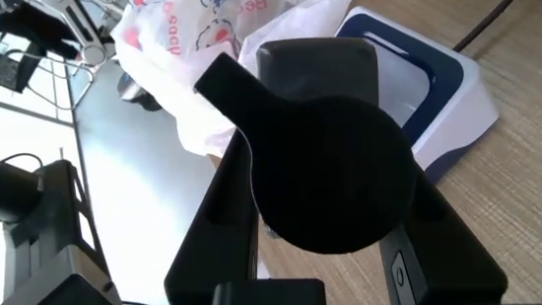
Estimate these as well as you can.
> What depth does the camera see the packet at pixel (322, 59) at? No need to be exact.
~9 cm
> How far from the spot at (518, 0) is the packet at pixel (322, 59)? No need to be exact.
~20 cm
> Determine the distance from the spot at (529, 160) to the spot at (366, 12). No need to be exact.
~13 cm
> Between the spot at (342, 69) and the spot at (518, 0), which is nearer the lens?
the spot at (342, 69)
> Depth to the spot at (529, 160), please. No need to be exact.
~18 cm
